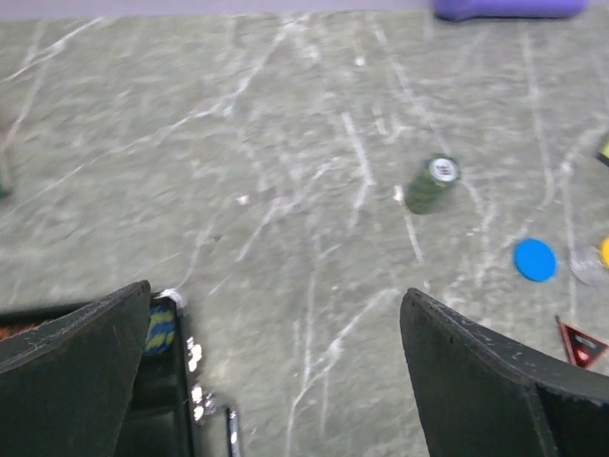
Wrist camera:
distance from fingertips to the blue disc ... 43.9 cm
